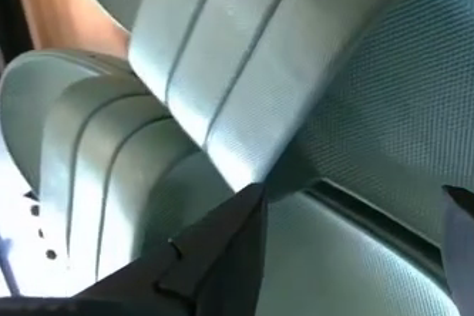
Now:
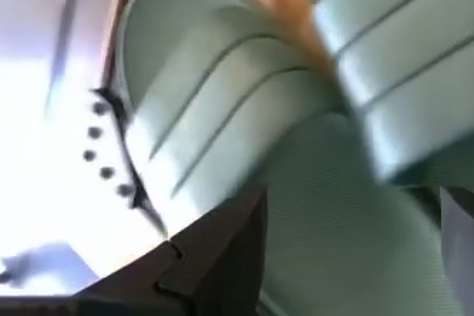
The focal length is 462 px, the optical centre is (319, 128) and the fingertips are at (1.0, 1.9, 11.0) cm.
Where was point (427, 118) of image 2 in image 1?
[259, 126]
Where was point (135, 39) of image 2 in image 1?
[16, 140]
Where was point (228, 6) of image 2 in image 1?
[76, 80]
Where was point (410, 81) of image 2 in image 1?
[227, 99]
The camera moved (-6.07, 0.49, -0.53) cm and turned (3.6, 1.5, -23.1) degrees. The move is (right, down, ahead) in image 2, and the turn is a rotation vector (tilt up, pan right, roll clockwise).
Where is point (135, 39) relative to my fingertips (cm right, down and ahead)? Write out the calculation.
Match in image 1: (16, 140)
Lens distortion: small
Without the rotation = (16, 140) rotated by (-3.6, -1.5, 23.1) degrees = (14, 45)
Disparity in x = 14 - 135 = -121 px
Pixels from centre = 14 - 319 = -305 px
Depth = (focal length · move right - pixels from centre · move ahead) / disparity = (462 · (-6.07) - (-305) · (-0.53)) / (-121) = (-2804.34 - 161.65) / (-121) = -2965.99 / (-121) = 24.5 cm
Right of the camera = (x - centre x) · depth / focal length = (135 - 319) · 24.5 / 462 = -9.8 cm
Down from the camera = (y - centre y) · depth / focal length = (39 - 128) · 24.5 / 462 = -4.7 cm
Offset = (right, down, depth) - fingertips = (-9.8, -4.7, 24.5) - (1.0, 1.9, 11.0) = (-10.8, -6.6, 13.5) cm
Between the fingers? no
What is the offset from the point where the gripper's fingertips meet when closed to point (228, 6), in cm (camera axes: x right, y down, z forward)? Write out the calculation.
Match in image 1: (76, 80)
Lens distortion: small
Without the rotation = (76, 80) rotated by (-3.6, -1.5, 23.1) degrees = (96, 14)
Disparity in x = 96 - 228 = -132 px
Pixels from centre = 96 - 319 = -223 px
Depth = (focal length · move right - pixels from centre · move ahead) / disparity = (462 · (-6.07) - (-223) · (-0.53)) / (-132) = (-2804.34 - 118.19) / (-132) = -2922.53 / (-132) = 22.1 cm
Right of the camera = (x - centre x) · depth / focal length = (228 - 319) · 22.1 / 462 = -4.4 cm
Down from the camera = (y - centre y) · depth / focal length = (6 - 128) · 22.1 / 462 = -5.8 cm
Offset = (right, down, depth) - fingertips = (-4.4, -5.8, 22.1) - (1.0, 1.9, 11.0) = (-5.4, -7.7, 11.1) cm
Between the fingers? no
